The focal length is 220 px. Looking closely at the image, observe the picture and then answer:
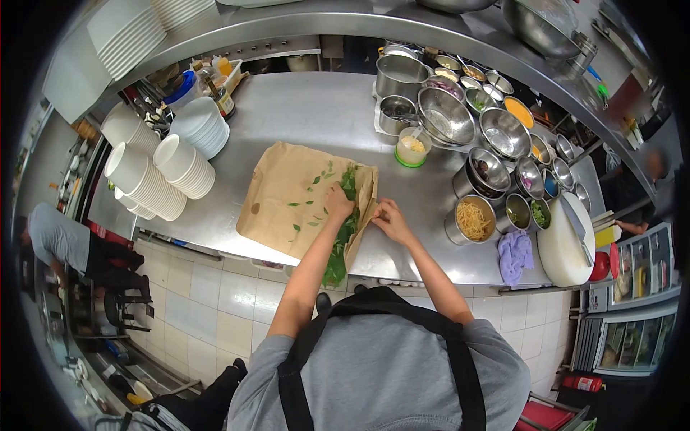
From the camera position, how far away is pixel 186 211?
634mm

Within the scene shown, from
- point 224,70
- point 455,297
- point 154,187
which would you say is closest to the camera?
point 455,297

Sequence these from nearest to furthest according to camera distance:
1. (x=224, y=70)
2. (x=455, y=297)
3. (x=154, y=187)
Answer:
(x=455, y=297) → (x=154, y=187) → (x=224, y=70)

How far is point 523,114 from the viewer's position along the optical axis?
0.658 m

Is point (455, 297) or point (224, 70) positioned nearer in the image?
point (455, 297)

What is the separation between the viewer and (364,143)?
69.6cm

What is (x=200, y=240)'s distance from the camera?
1.915 feet

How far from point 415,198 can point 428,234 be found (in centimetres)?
12.2

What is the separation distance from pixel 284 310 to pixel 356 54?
1581 mm

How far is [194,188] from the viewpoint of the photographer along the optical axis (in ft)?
1.885

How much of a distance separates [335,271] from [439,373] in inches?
15.46

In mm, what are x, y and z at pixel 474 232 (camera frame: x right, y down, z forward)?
(349, 37, 562)

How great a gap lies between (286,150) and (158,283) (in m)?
1.944

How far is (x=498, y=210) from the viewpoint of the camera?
589 mm

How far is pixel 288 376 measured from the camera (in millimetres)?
198

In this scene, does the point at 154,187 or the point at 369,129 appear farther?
the point at 369,129

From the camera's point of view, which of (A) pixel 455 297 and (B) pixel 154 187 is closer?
(A) pixel 455 297

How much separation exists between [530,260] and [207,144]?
46.22 inches

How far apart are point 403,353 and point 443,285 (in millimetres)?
265

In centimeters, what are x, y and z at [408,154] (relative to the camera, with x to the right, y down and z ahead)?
(17.5, -20.0, 64.7)

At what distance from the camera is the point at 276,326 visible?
301 millimetres

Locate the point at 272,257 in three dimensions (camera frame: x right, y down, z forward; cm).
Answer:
(-21.6, 10.3, 57.0)

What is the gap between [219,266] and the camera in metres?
1.455
